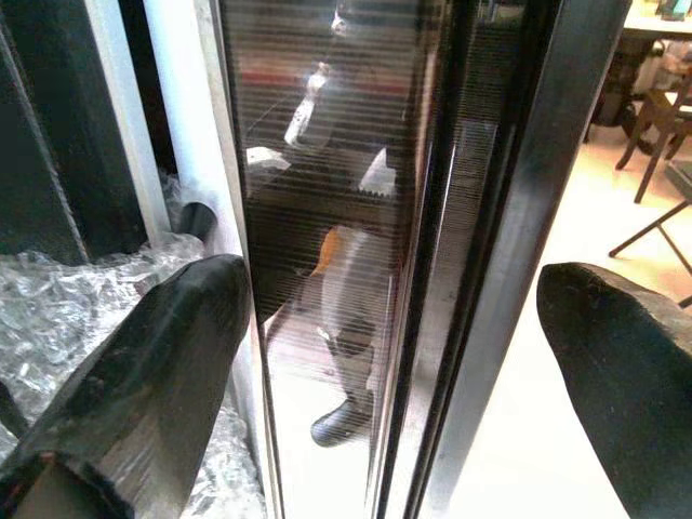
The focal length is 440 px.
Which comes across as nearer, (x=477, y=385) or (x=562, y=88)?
(x=562, y=88)

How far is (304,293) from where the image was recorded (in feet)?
0.317

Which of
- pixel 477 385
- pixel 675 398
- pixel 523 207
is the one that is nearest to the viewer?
pixel 675 398

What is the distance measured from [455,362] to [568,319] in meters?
0.030

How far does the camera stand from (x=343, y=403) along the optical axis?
0.116 m

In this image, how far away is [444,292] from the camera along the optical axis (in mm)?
94

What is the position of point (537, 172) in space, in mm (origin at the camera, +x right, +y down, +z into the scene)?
(35, -15, 79)

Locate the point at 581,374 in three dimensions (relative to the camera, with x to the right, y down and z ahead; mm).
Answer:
(45, 23, 83)

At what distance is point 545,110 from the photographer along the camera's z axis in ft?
0.241

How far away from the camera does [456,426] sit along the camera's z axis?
0.123 metres

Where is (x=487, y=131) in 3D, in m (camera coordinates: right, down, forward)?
(0.024, -0.022, 0.076)

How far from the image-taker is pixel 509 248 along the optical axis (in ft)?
0.284

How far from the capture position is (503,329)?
0.326ft

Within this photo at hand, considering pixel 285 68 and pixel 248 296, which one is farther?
pixel 248 296

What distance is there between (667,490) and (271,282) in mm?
77

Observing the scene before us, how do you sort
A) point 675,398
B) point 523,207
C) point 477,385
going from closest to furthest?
point 675,398 → point 523,207 → point 477,385

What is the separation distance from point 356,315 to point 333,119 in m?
0.044

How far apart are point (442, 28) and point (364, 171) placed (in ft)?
0.084

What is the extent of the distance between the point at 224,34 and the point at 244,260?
0.045 meters

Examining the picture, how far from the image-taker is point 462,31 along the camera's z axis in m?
0.067

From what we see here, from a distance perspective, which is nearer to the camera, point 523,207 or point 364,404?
point 523,207

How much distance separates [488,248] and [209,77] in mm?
61

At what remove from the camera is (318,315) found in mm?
100
